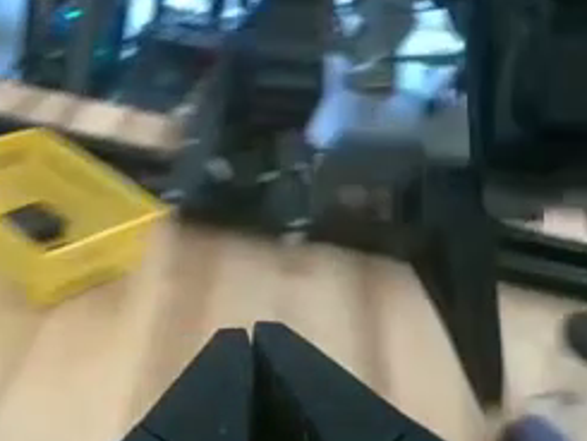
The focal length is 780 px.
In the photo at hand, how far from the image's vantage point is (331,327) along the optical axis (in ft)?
1.913

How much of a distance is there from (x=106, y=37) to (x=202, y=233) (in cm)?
169.4

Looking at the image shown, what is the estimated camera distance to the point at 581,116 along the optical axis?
26.4 centimetres

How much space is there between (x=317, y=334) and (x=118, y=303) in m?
0.146

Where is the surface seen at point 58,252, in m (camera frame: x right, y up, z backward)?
(-0.153, -0.021, -0.489)

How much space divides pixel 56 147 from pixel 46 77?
6.595 ft

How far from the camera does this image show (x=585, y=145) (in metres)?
0.282

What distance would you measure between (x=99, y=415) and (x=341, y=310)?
0.220 metres

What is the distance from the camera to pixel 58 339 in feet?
1.630

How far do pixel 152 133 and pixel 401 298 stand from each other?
0.313 m

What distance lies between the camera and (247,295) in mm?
593

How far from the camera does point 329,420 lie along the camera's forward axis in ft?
0.252

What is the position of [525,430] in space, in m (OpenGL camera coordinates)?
(0.143, -0.132, -0.510)

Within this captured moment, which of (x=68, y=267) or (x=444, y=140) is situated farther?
(x=68, y=267)

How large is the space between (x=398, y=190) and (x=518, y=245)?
1.511ft

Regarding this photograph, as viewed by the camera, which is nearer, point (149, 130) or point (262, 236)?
point (262, 236)

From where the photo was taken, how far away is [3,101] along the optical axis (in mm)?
769

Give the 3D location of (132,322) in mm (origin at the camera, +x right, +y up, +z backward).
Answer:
(-112, -71, -531)

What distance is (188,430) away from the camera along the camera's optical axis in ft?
0.236

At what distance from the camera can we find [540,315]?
671 millimetres

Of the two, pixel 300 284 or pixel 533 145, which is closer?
pixel 533 145

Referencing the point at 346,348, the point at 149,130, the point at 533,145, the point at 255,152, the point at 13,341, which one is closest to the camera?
the point at 533,145

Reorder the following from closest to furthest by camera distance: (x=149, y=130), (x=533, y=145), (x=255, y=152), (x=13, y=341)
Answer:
(x=533, y=145), (x=13, y=341), (x=255, y=152), (x=149, y=130)
